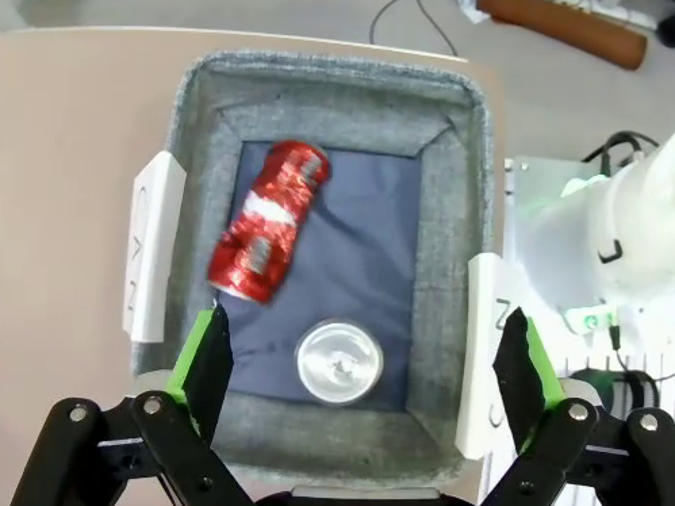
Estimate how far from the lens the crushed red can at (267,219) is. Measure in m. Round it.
~0.38 metres.
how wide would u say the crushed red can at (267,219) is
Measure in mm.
~48 millimetres.
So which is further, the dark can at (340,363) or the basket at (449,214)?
The basket.
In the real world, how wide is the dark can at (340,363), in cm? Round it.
~5 centimetres.
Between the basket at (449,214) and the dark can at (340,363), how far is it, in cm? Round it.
~17 centimetres.
